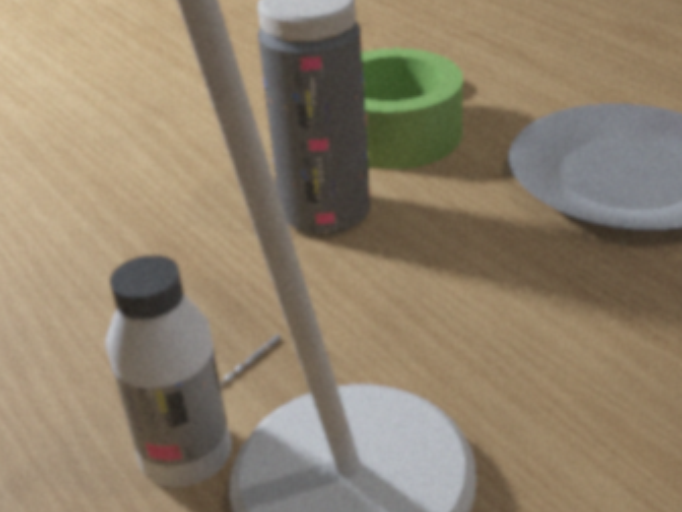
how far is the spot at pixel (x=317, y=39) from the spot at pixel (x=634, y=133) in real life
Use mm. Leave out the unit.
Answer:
280
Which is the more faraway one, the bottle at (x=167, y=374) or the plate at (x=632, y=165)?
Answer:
plate
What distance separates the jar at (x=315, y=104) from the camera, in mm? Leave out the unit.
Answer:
565
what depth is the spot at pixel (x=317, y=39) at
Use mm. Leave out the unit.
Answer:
545
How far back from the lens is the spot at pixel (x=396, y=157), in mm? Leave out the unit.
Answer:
683
